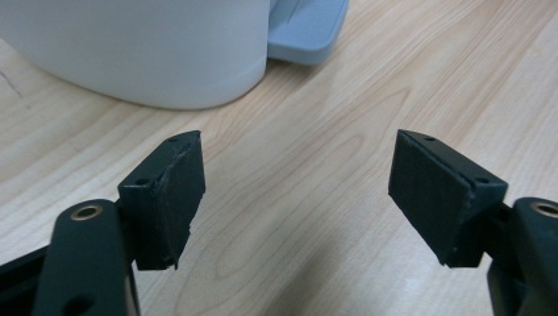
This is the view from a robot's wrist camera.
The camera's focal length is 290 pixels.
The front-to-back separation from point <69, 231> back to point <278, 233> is 73 millimeters.
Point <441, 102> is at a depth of 177 millimeters.
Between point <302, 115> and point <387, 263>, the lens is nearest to point <387, 263>.
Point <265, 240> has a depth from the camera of 134 millimeters.
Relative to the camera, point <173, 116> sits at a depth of 165 millimeters.
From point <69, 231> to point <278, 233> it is 89 millimeters.
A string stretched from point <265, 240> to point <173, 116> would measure 89 millimeters.
